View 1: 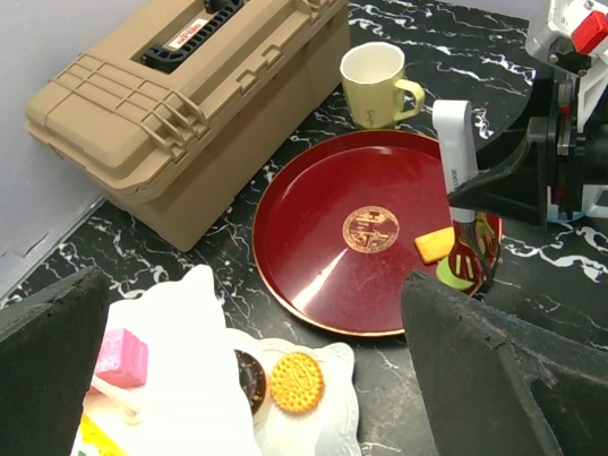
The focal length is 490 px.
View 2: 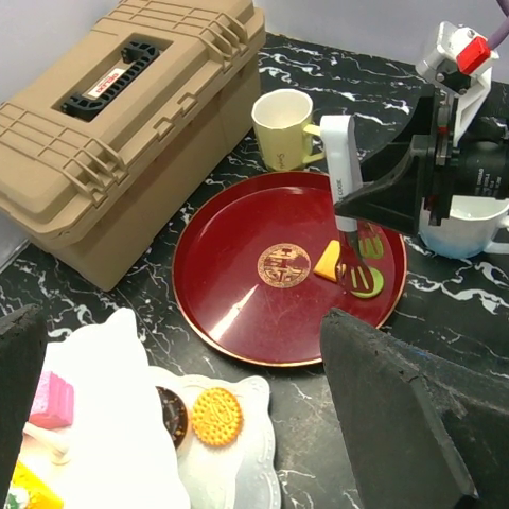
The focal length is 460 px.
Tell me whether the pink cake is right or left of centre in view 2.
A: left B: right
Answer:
A: left
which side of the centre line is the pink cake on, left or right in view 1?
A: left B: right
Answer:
A: left
